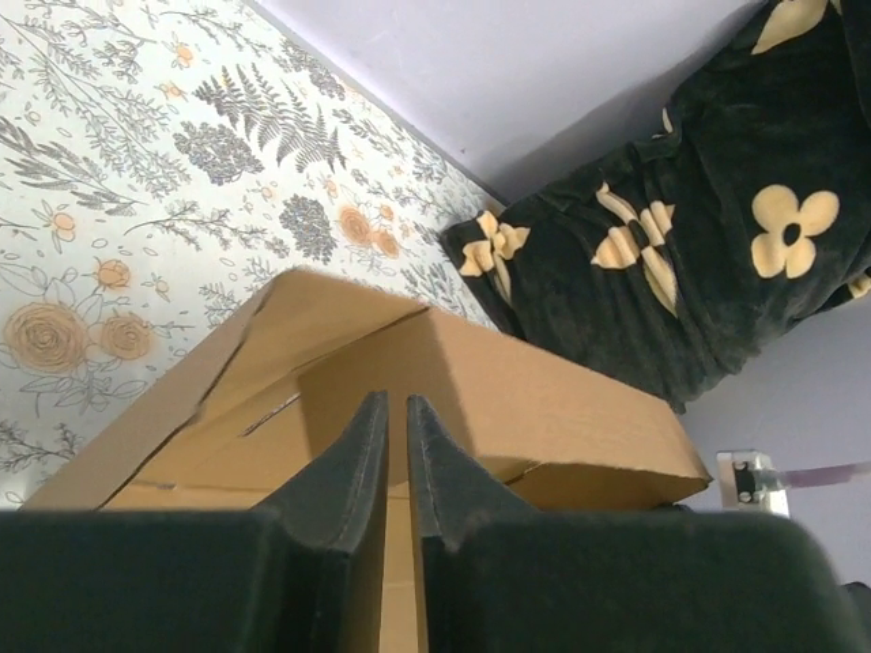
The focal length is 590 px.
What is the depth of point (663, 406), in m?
0.364
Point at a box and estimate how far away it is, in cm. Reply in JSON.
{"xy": [581, 441], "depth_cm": 24.8}
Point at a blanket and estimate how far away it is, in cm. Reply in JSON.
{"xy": [732, 225], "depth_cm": 61.5}
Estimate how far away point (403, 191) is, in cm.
61.7
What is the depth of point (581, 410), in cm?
26.4
